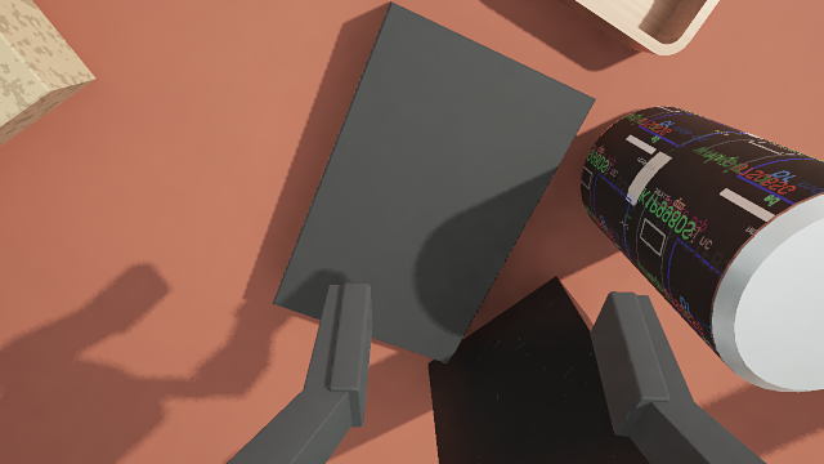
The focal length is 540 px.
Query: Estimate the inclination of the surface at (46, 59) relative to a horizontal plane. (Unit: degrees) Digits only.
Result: 90
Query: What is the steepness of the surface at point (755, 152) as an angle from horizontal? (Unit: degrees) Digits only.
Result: 90
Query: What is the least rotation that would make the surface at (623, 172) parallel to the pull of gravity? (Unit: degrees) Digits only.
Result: 0
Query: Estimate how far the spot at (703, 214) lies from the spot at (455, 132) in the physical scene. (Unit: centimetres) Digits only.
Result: 9.9
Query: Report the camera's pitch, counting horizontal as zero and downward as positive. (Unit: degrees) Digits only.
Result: 67
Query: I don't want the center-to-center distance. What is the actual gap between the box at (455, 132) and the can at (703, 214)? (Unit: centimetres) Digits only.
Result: 1.8
